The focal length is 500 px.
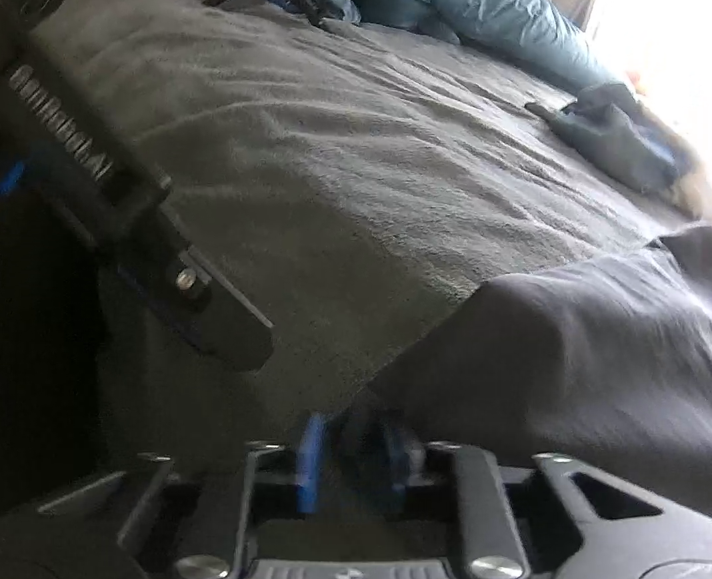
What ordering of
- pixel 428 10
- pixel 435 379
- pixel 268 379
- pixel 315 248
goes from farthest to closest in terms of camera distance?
pixel 428 10
pixel 315 248
pixel 268 379
pixel 435 379

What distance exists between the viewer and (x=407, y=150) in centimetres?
30.5

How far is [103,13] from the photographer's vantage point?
0.389 meters

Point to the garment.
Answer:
(641, 361)

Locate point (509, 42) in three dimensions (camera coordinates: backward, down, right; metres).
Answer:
(-1.010, -0.574, 0.352)

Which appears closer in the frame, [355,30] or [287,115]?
[287,115]

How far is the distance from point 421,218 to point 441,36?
34.25 inches

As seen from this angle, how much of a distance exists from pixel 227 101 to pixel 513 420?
0.821 feet

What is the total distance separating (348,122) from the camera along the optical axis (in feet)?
1.023

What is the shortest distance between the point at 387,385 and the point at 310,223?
100 mm

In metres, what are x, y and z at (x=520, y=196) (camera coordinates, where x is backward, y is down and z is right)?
(-0.316, -0.063, 0.110)

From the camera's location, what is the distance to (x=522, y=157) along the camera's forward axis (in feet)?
1.345

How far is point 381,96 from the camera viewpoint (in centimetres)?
40.0

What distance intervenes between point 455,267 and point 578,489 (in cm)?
14.1

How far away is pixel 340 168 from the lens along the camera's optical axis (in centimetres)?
25.7

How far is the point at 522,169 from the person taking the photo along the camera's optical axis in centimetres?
38.7

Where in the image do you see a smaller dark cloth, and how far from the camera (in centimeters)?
(614,135), 57.0 centimeters

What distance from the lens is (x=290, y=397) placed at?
0.159 meters
